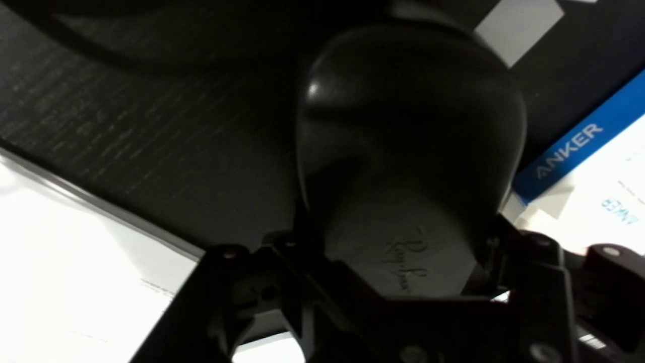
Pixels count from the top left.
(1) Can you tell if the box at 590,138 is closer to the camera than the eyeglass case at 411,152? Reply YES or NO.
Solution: NO
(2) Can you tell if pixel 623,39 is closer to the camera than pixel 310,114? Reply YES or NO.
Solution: NO
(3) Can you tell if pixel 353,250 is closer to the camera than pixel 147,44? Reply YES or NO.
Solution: NO
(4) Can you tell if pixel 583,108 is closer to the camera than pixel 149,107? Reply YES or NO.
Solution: NO
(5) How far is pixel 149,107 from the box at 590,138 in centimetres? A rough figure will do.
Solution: 18 cm
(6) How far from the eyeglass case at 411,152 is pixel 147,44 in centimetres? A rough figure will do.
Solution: 9 cm
